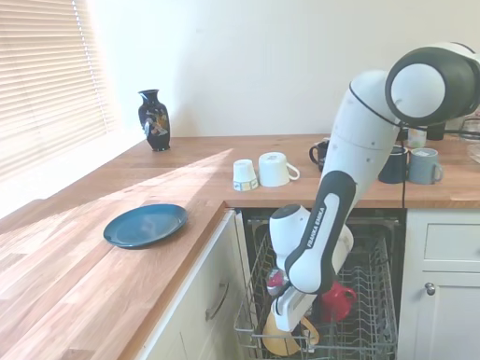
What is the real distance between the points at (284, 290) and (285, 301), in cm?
2.3
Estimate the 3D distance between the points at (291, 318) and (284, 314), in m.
0.026
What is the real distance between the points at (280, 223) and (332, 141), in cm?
22.5
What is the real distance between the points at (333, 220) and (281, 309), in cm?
27.5
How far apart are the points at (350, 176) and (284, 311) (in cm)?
35.1
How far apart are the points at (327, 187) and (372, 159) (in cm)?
8.9
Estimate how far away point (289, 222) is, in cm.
77.2
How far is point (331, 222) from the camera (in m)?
0.641
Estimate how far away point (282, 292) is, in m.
0.800
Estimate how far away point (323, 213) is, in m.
0.641
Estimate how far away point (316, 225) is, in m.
0.653
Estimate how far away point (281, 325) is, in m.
0.805
